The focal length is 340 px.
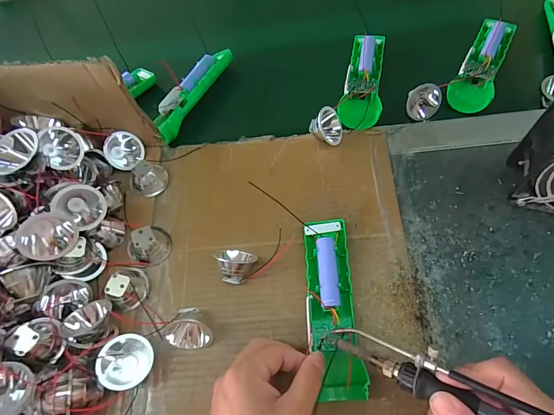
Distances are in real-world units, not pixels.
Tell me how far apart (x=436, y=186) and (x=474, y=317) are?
137 millimetres

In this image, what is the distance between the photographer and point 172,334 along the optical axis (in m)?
0.320

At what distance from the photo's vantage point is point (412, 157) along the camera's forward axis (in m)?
0.376

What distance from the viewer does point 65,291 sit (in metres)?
0.365

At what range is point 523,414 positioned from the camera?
0.193m

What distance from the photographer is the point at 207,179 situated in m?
0.405

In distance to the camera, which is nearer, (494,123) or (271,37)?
(494,123)

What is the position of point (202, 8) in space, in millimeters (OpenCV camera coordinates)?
(-168, -455, 793)

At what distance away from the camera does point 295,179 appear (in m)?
0.386

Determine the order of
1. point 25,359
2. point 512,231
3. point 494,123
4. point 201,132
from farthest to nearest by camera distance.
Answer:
1. point 201,132
2. point 494,123
3. point 512,231
4. point 25,359

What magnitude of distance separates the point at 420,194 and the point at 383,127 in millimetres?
90

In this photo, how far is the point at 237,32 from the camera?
33.12 inches

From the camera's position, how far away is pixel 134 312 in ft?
1.151

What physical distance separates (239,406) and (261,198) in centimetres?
21.2

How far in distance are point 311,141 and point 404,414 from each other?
0.937ft

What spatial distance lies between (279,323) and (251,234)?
99mm

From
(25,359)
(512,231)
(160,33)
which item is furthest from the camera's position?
(160,33)

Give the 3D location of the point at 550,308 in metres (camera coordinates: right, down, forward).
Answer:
(0.252, 0.093, 0.295)

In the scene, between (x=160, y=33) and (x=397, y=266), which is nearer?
(x=397, y=266)

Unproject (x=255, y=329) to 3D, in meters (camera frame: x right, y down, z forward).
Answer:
(-0.019, 0.114, 0.321)

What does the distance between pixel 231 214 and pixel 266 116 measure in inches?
23.84

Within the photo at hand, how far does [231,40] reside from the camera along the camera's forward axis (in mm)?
845
